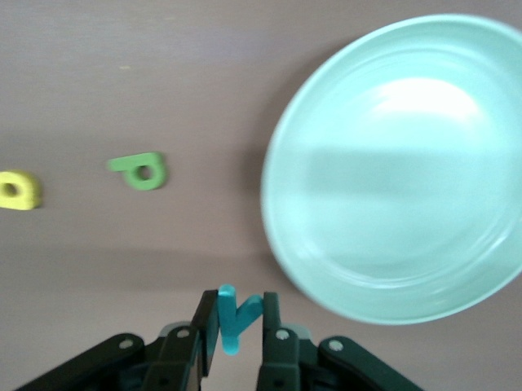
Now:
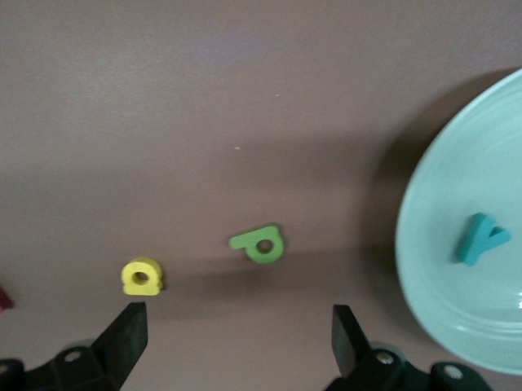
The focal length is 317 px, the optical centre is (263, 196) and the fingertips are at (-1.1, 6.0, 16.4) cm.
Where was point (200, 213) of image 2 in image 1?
[81, 131]
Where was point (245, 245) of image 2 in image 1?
[123, 169]
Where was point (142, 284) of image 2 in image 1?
[13, 197]
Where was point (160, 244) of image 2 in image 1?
[38, 158]
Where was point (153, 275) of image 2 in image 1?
[26, 189]
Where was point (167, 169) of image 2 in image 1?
[50, 81]
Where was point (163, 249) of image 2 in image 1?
[41, 164]
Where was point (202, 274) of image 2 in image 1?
[80, 195]
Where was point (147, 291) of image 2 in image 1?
[18, 204]
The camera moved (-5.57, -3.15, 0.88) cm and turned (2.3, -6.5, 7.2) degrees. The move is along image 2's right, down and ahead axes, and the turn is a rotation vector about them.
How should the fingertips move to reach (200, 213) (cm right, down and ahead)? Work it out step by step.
In image 1: (81, 131)
Lens distortion: small
With the camera's turn undone = (81, 131) rotated by (-2.3, 6.5, -7.2) degrees = (122, 167)
Shift in x = 122 - 200 = -78 px
Pixels from centre = 122 - 263 = -141 px
Depth = (focal length * move right - pixels from centre * move ahead) / shift = (317 * (-5.57) - (-141) * 0.88) / (-78) = (-1765.69 - (-124.08)) / (-78) = -1641.61 / (-78) = 21.0 cm
Right of the camera = (x - centre x) * depth / focal length = (200 - 263) * 21.0 / 317 = -4.2 cm
Down from the camera = (y - centre y) * depth / focal length = (213 - 196) * 21.0 / 317 = 1.1 cm
From the fingertips = (right, down, depth) - fingertips = (-4.2, 1.1, 21.0) - (-1.1, 6.0, 16.4) = (-3.1, -4.9, 4.6) cm
Would closing now pinch that exact spot? no
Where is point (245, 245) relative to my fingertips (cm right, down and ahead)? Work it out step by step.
In image 1: (123, 169)
Lens distortion: small
With the camera's turn undone = (123, 169) rotated by (-2.3, 6.5, -7.2) degrees = (163, 197)
Shift in x = 163 - 245 = -82 px
Pixels from centre = 163 - 263 = -100 px
Depth = (focal length * move right - pixels from centre * move ahead) / shift = (317 * (-5.57) - (-100) * 0.88) / (-82) = (-1765.69 - (-88)) / (-82) = -1677.69 / (-82) = 20.5 cm
Right of the camera = (x - centre x) * depth / focal length = (245 - 263) * 20.5 / 317 = -1.2 cm
Down from the camera = (y - centre y) * depth / focal length = (245 - 196) * 20.5 / 317 = 3.2 cm
From the fingertips = (right, down, depth) - fingertips = (-1.2, 3.2, 20.5) - (-1.1, 6.0, 16.4) = (-0.1, -2.8, 4.1) cm
Would closing now pinch that exact spot? no
